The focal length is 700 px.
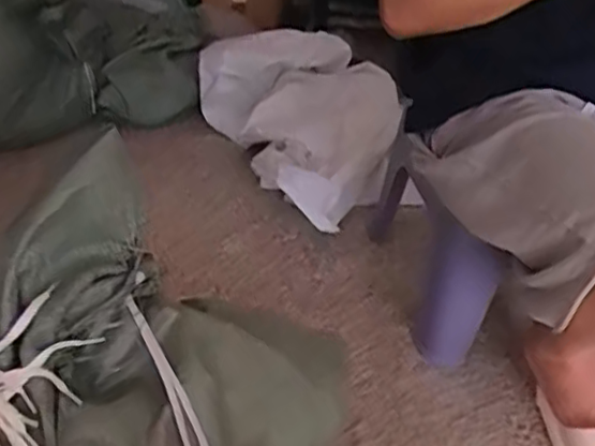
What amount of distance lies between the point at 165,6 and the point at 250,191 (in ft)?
1.727

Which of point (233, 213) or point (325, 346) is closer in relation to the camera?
point (325, 346)

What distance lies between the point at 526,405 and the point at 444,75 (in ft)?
1.698

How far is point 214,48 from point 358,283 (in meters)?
0.589

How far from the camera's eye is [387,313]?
1203 mm

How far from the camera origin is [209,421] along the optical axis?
0.649 m

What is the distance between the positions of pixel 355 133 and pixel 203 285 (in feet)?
1.378

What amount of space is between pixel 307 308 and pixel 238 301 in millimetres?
118

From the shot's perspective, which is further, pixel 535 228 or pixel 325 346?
pixel 325 346

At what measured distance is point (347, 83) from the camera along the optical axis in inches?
60.70

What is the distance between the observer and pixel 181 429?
629 millimetres

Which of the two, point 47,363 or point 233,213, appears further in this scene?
point 233,213

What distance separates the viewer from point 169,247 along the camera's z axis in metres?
1.252

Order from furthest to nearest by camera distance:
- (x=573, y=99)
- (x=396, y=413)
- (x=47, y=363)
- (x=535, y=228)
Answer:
(x=396, y=413), (x=573, y=99), (x=535, y=228), (x=47, y=363)

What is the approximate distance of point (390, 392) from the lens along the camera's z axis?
42.55 inches

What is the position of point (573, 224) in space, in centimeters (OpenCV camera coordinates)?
(30.3, 0.2, 76.0)

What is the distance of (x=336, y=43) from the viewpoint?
1.496 m

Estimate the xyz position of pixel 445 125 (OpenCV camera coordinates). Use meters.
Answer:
(0.199, -0.131, 0.938)

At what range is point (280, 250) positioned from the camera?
1.270m

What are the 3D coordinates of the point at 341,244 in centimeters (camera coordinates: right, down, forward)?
(8.0, 4.0, 128.3)

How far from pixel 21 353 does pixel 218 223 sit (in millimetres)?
720

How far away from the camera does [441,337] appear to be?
1120 mm

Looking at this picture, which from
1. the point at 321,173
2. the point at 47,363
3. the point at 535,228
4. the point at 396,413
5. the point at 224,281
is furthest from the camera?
the point at 321,173
